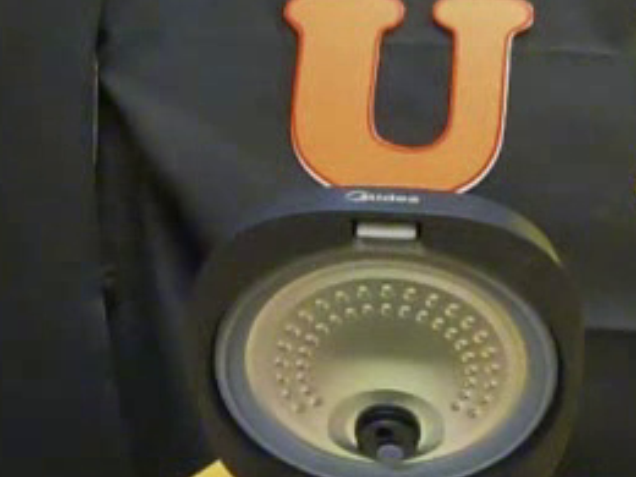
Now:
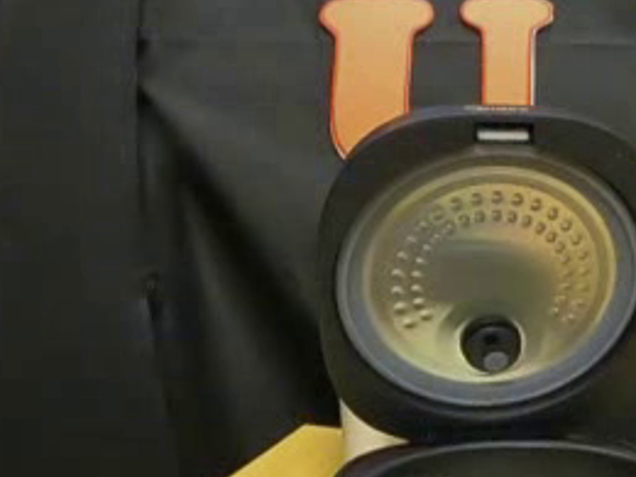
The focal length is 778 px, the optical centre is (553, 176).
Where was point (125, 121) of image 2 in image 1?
[85, 115]
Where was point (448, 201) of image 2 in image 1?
[333, 296]
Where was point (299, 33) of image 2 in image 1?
[263, 28]
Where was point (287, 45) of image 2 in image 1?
[250, 41]
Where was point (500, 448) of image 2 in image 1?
out of view
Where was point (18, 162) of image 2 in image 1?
out of view
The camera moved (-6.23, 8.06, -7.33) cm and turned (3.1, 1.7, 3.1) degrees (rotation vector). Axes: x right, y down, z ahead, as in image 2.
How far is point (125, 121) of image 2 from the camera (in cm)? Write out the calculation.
Match in image 1: (85, 115)
Lens distortion: too large to triangulate
Estimated depth ≈ 95.8 cm
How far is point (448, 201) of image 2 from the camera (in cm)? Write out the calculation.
Match in image 1: (333, 296)
Lens distortion: too large to triangulate
Estimated depth ≈ 45.7 cm
